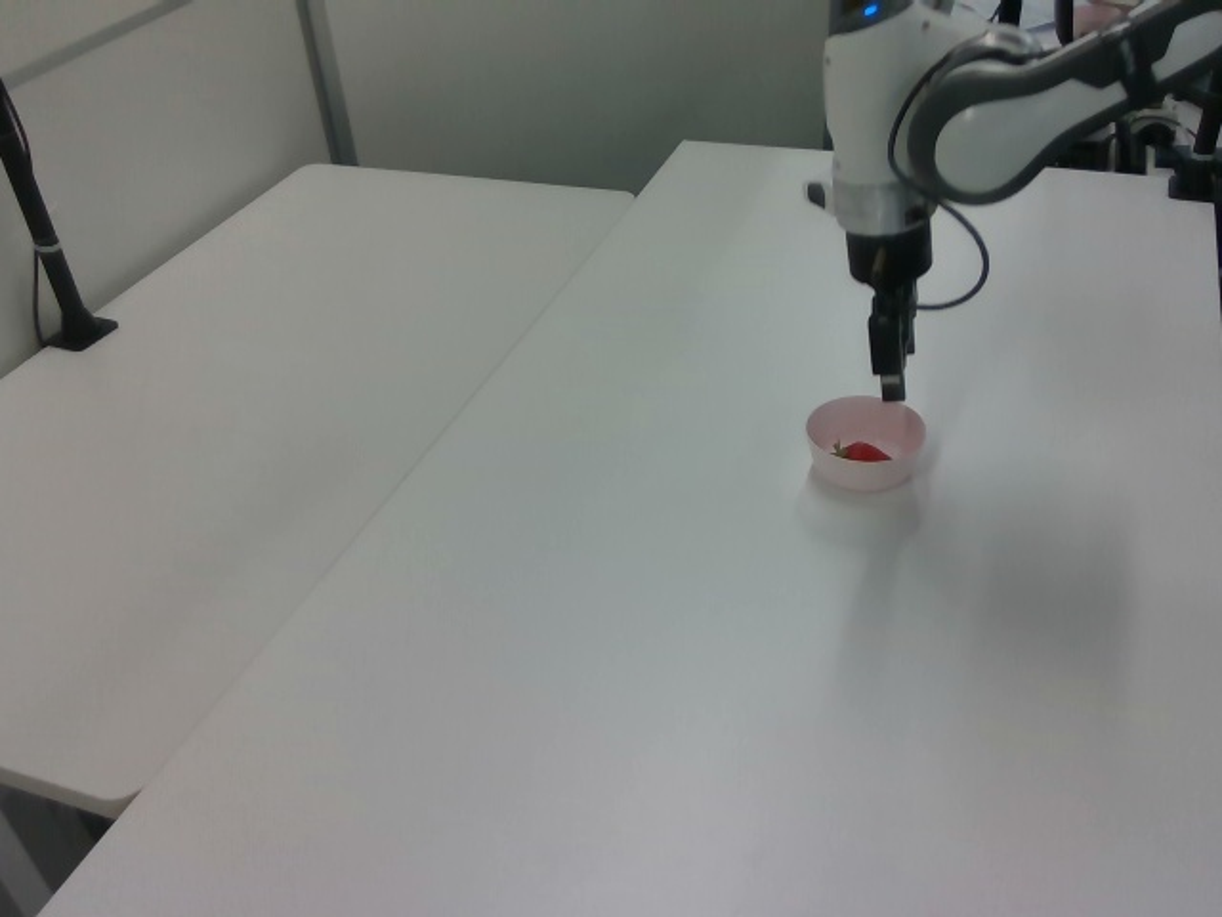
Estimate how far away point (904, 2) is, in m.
0.928
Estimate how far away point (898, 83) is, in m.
0.932
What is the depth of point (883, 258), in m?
1.027
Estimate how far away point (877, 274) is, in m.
1.038
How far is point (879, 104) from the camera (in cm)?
94.1
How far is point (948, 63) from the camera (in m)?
0.917
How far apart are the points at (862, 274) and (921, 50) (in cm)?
20.1
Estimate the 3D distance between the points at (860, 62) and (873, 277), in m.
0.195
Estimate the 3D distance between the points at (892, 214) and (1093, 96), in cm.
20.3
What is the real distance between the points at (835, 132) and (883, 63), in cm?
7.4
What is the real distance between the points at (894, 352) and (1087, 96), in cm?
28.3
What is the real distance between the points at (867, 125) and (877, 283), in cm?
15.0
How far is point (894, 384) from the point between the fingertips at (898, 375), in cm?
5.8
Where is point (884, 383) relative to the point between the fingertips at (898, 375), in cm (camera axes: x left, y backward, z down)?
2.5, 5.2, 1.1
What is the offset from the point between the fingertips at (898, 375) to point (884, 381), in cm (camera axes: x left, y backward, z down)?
2.6, 5.4, 0.9
